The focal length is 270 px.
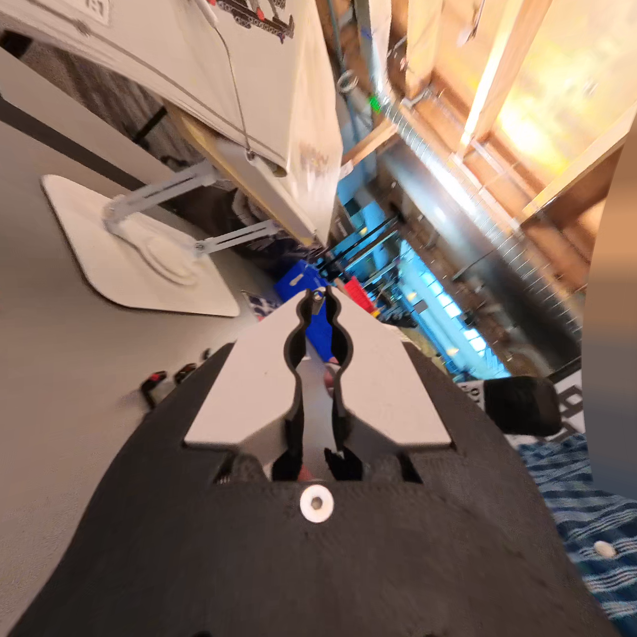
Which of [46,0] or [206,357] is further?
[206,357]

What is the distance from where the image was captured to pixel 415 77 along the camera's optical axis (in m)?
3.766

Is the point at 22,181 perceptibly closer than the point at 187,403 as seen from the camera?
No

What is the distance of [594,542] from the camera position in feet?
0.707

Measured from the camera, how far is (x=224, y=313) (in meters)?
0.397

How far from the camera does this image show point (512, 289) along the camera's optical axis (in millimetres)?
3883

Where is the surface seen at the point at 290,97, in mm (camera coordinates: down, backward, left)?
(-200, -242, 25)

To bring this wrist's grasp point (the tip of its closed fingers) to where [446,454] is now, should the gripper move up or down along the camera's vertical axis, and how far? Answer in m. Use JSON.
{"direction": "down", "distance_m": 0.047}

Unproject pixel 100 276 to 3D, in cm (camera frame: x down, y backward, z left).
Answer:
(-3.9, -24.6, 20.1)

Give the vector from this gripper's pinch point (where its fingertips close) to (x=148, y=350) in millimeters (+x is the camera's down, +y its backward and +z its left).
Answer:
(45, -93, 156)

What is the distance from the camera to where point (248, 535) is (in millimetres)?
45

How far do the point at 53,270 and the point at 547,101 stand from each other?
4198 mm

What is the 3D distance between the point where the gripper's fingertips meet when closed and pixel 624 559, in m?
0.301

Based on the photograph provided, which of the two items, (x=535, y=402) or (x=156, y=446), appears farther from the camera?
(x=535, y=402)

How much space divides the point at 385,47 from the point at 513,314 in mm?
3970

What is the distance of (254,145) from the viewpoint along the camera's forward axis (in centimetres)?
21.5

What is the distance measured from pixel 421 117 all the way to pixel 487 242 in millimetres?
2189

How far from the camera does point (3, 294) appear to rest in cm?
17.4

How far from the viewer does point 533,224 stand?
360.2cm

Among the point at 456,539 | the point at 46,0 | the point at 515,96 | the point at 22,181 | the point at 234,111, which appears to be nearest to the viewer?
the point at 456,539

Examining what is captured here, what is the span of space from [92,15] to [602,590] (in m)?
0.464

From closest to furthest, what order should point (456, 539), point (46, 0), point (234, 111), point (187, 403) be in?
1. point (456, 539)
2. point (187, 403)
3. point (46, 0)
4. point (234, 111)

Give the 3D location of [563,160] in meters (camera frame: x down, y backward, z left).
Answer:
(-1.752, -2.968, -2.721)

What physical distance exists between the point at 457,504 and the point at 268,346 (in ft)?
0.216

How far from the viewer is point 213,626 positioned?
1.45 inches

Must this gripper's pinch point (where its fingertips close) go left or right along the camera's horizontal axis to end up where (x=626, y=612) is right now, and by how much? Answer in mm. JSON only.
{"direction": "right", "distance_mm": 199}

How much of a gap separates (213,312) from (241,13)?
29.2 cm
